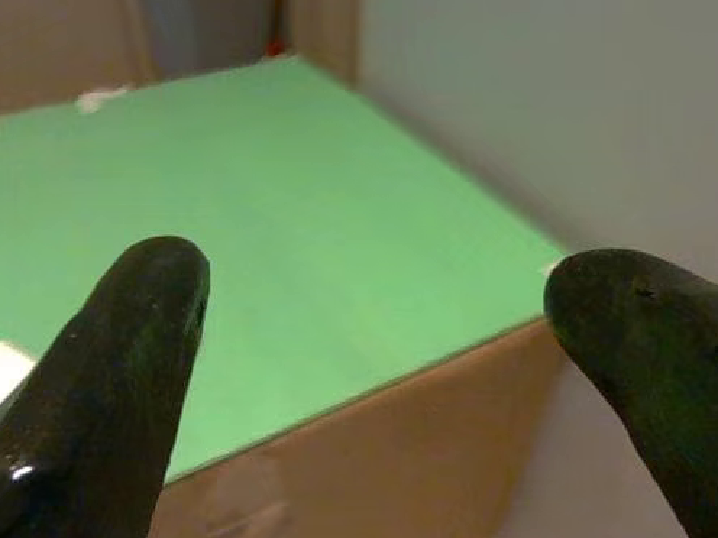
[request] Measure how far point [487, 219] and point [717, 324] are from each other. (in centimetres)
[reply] 34.3 cm
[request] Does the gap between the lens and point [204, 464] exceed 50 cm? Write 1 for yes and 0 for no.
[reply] 0
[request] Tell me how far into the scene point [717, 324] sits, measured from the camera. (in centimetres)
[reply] 7.2 cm
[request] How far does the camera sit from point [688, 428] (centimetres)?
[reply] 7.4 cm
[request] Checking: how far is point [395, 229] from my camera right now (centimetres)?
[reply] 39.9 cm
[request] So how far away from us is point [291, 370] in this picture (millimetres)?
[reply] 299 mm
